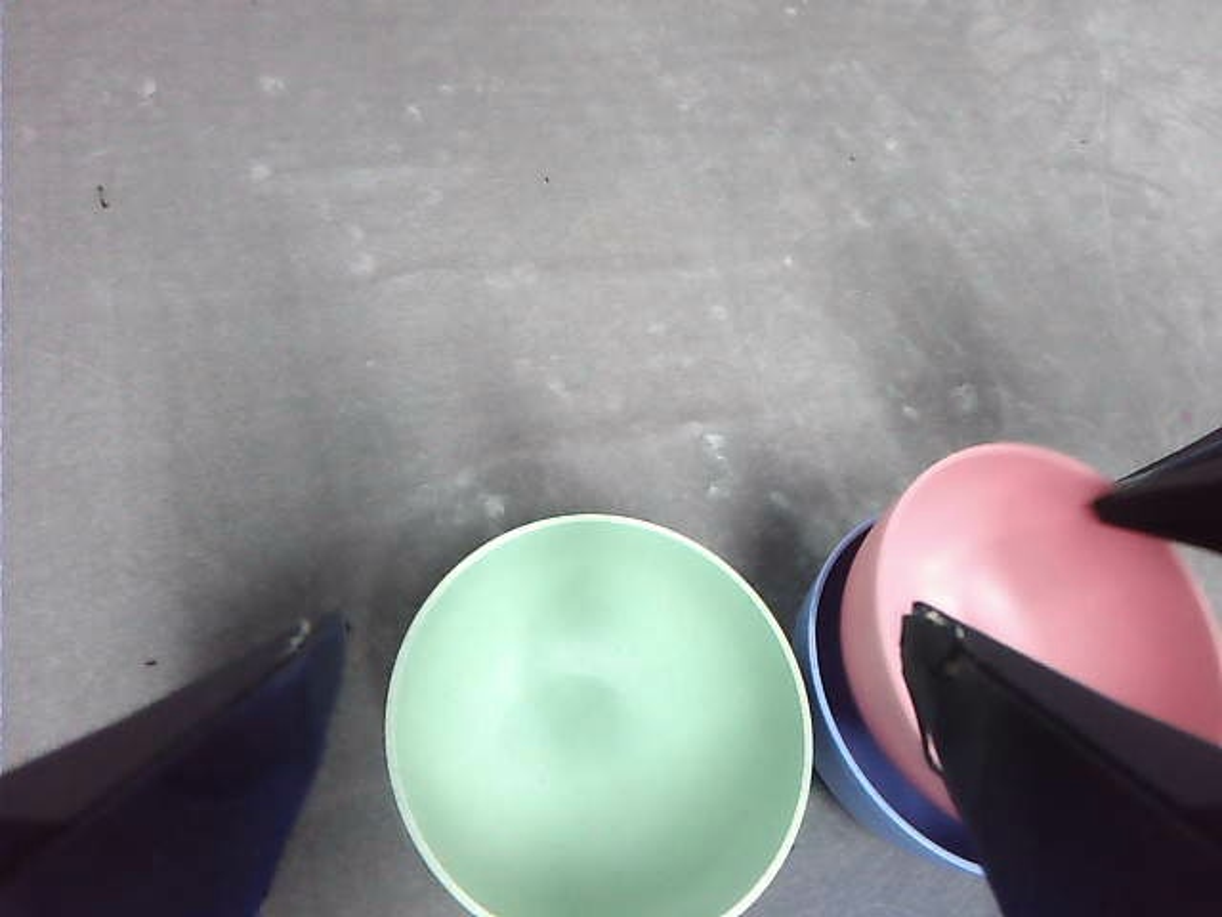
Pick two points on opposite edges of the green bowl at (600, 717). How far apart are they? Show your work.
Real span: about 14.8 cm
Opposite edges: (386, 716), (808, 716)
Apparent span = 808 - 386 = 422 px
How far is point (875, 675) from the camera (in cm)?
30.3
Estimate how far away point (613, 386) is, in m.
0.465
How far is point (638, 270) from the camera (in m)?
0.513
